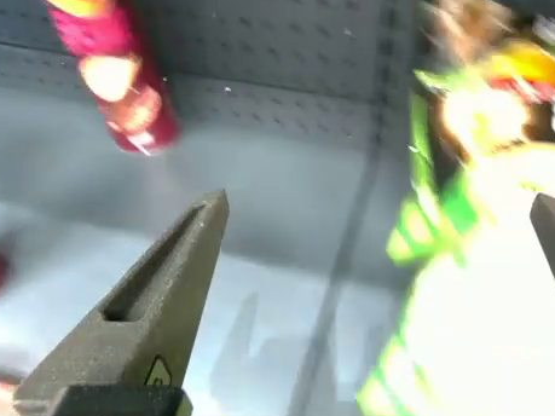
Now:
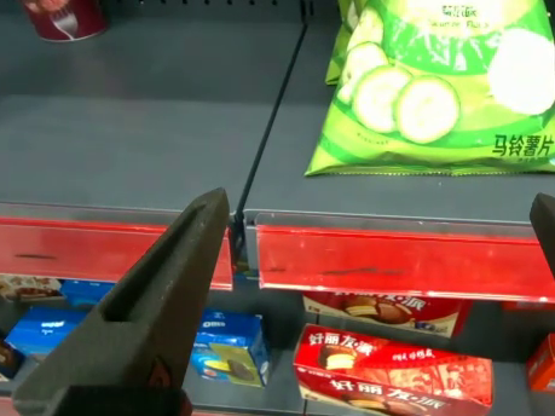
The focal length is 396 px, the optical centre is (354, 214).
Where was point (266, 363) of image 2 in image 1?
out of view
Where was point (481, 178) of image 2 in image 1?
out of view
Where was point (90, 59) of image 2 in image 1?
[161, 179]
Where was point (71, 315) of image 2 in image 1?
hidden
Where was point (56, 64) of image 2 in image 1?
[130, 182]
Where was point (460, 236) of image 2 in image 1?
out of view
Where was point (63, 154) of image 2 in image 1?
hidden
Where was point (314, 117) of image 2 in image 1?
[376, 300]
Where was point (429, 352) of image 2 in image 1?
out of view
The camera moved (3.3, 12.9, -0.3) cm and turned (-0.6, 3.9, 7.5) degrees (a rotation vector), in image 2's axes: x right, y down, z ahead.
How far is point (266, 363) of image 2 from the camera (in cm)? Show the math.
Same point in image 1: out of view, so can't triangulate
Depth by eye ≈ 52.4 cm
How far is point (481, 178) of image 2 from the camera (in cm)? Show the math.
Same point in image 1: out of view, so can't triangulate
Depth by eye ≈ 24.8 cm
